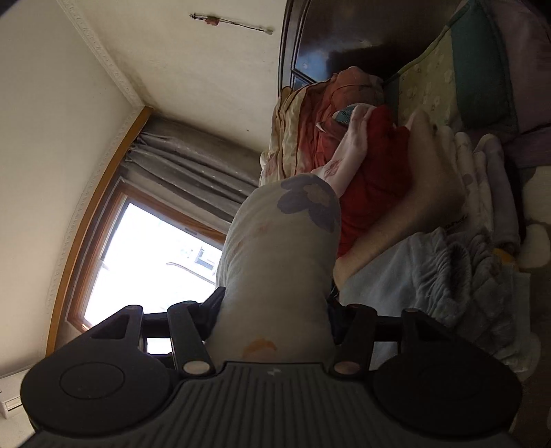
Quick one: depth of the surface at (374, 25)? approx. 19.7 inches
How far away from the viewer does the surface at (60, 321) sit? approx. 73.8 inches
Is the surface at (78, 226) more in the foreground than the surface at (418, 54)? no
